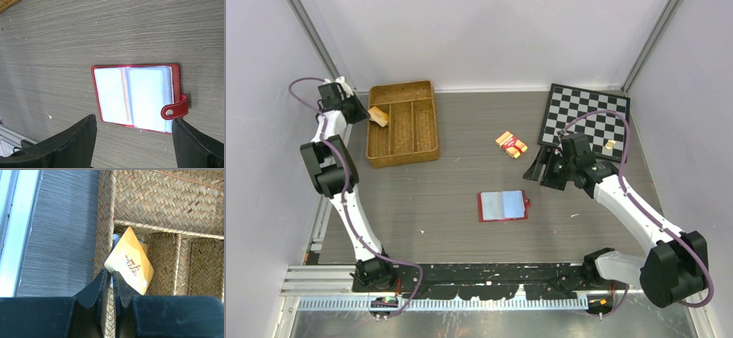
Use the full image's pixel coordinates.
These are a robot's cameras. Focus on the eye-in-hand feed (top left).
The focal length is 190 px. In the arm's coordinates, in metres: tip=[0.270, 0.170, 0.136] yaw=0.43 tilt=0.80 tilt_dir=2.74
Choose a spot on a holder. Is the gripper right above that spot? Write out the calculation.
Holder: pixel (135, 97)
Spot straight below the gripper: (189, 86)
Offset right in the image ≈ -0.079 m
Offset up in the image ≈ -0.028 m
Image right, in the arm's axes = (cos(yaw), sin(yaw)) = (cos(0.43), sin(0.43)) = (0.909, 0.417)
Image up, in the arm's axes = (-sin(yaw), cos(yaw)) = (-0.417, 0.909)
Move = offset right × image right + offset up × image up = -0.079 × (0.909, 0.417) + (-0.028) × (-0.417, 0.909) = (-0.060, -0.058) m
New position = tip + move = (0.270, 0.170) + (-0.060, -0.058) = (0.210, 0.112) m
Length of the move = √((-0.060)² + (-0.058)²) = 0.083 m
Lined up (within 0.02 m)? 0.083 ≥ 0.02, so no
